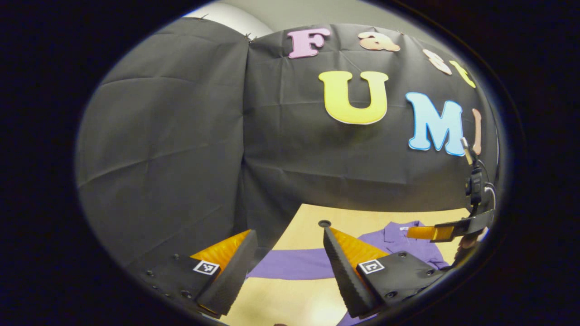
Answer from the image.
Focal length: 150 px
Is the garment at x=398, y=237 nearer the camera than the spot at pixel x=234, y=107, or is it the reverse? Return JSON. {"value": "garment at x=398, y=237"}
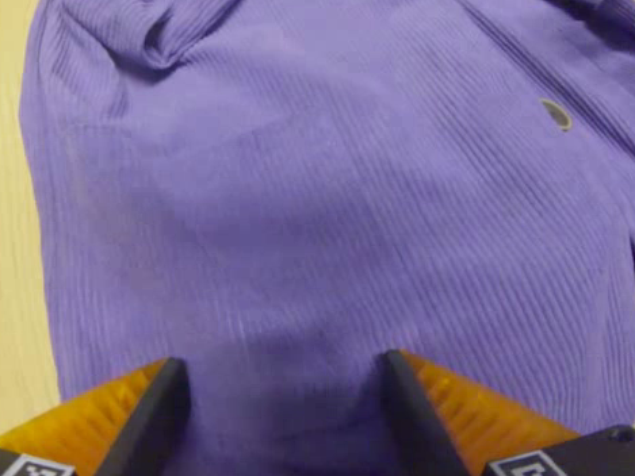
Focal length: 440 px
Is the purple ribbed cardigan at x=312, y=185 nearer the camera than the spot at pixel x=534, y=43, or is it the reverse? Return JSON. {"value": "purple ribbed cardigan at x=312, y=185"}
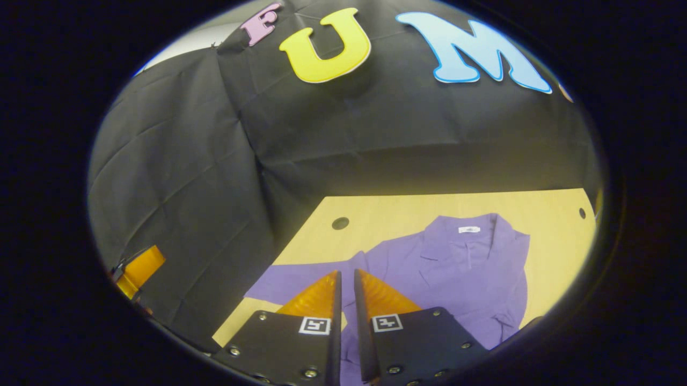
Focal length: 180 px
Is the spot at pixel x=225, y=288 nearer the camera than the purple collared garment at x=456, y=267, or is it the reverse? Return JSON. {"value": "purple collared garment at x=456, y=267"}
